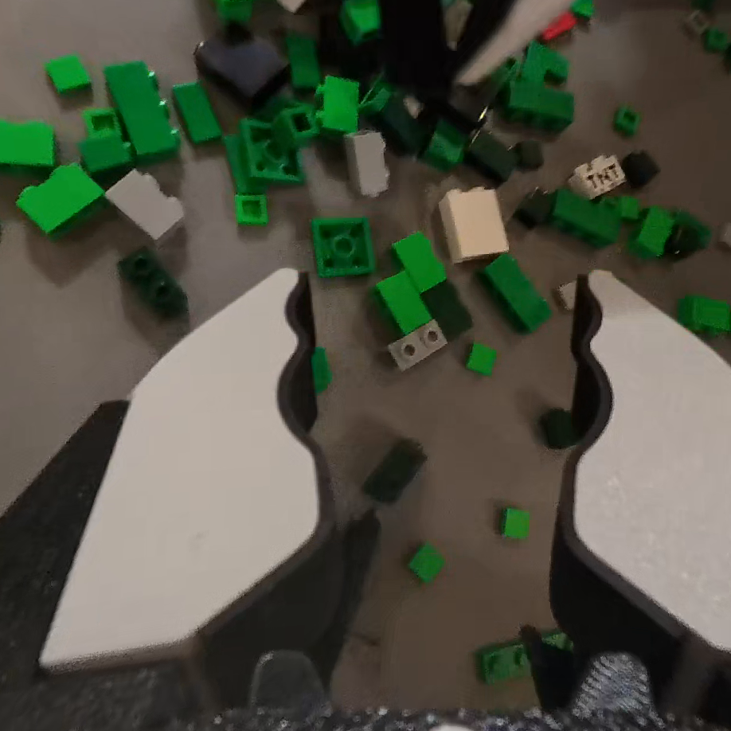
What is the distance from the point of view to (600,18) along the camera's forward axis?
0.710ft

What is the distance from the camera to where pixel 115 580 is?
0.073m

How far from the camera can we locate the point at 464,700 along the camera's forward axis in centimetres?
17.9

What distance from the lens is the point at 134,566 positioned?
0.074 metres

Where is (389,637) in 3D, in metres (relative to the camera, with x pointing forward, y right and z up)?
(0.175, 0.008, -0.071)

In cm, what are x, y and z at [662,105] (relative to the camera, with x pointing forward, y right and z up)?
(22.0, 11.2, 9.7)

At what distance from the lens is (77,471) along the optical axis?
0.283ft

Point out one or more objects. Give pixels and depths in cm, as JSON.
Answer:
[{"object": "green square plate", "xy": [341, 245], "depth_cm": 18.1}, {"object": "small grey two-stud plate", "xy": [417, 349], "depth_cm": 17.7}, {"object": "white brick", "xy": [471, 223], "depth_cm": 18.5}, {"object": "grey brick", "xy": [144, 207], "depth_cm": 16.3}]

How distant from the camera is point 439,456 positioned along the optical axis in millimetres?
184

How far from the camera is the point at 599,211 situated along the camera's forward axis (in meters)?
0.198

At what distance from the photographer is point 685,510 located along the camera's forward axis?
72mm
